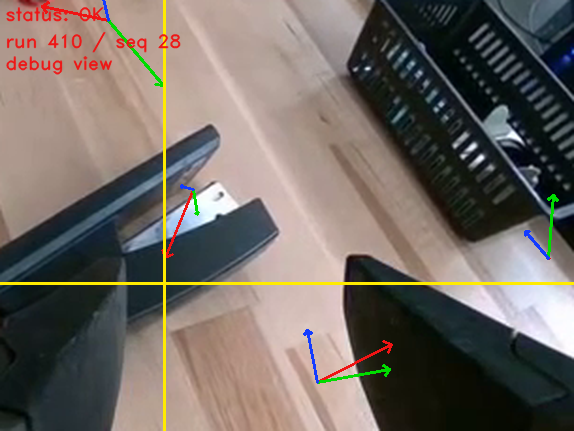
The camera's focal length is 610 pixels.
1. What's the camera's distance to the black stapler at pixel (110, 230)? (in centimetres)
Its depth is about 20.0 centimeters.
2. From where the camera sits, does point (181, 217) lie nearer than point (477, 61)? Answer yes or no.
Yes.
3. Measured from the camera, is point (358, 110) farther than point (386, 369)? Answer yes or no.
Yes.
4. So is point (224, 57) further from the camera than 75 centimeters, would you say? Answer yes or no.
No.
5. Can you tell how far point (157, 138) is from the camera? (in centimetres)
Depth: 27.4 centimeters.
